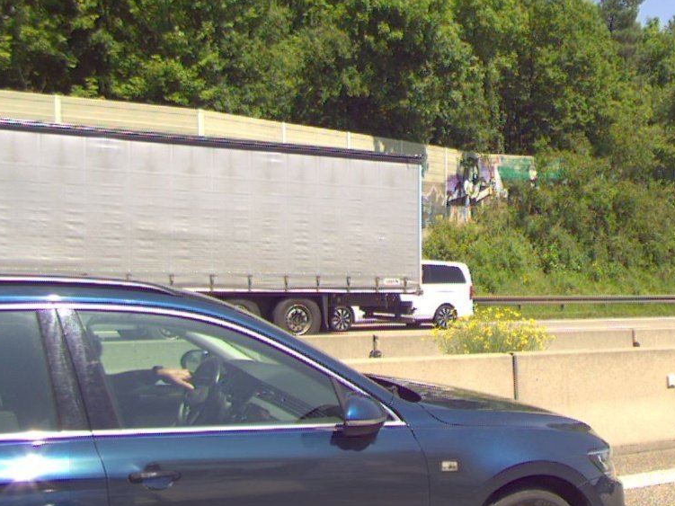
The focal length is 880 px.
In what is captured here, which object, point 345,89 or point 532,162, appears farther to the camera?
point 532,162

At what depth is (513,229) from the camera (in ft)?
130

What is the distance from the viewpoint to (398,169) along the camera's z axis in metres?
19.5

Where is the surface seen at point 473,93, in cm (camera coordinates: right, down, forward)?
(646, -727, 4159)

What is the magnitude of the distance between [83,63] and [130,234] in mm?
16121

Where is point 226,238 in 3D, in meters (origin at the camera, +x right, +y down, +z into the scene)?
(-2.14, -0.27, 17.60)

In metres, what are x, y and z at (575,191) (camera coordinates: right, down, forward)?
(11.26, -2.79, 41.01)

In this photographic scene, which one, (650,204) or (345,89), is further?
(650,204)

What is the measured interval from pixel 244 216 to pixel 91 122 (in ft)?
31.9

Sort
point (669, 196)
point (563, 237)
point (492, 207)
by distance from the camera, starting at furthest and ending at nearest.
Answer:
point (669, 196)
point (492, 207)
point (563, 237)

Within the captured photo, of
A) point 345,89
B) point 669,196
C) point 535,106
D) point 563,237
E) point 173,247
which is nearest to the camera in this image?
point 173,247

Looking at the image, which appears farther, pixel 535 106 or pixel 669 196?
pixel 535 106

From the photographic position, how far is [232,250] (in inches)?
695

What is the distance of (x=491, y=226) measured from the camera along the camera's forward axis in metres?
40.4

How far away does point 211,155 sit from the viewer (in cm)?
1745

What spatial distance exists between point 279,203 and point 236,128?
10.9 meters

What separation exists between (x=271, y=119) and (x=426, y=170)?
37.1 ft

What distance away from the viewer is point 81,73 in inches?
1062

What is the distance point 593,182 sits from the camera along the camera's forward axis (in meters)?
40.4

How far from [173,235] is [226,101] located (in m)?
13.1

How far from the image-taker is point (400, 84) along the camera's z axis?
118 ft

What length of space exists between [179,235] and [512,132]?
42.1m

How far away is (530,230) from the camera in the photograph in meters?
41.4
